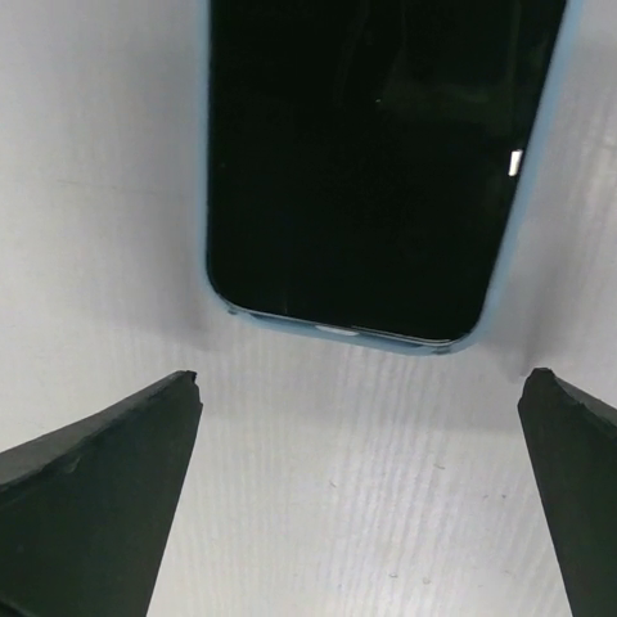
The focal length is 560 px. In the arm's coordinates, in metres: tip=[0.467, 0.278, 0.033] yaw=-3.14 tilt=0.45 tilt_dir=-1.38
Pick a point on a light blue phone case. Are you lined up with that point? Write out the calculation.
Light blue phone case: pixel (275, 321)
Where the gripper would land: (364, 359)
Gap right in the image ≈ -0.022 m
Gap up in the image ≈ 0.016 m
Image right, in the arm's axes = (cos(yaw), sin(yaw)) = (cos(-3.14), sin(-3.14)) = (-1.000, -0.002)
Image up, in the arm's axes = (-sin(yaw), cos(yaw)) = (0.002, -1.000)
Move = gap right × image right + gap up × image up = -0.022 × (-1.000, -0.002) + 0.016 × (0.002, -1.000) = (0.022, -0.016) m
New position = tip + move = (0.467, 0.278) + (0.022, -0.016) = (0.489, 0.262) m
Distance to move = √(0.022² + (-0.016)²) = 0.027 m
Lined up (within 0.02 m)? 0.027 ≥ 0.02, so no
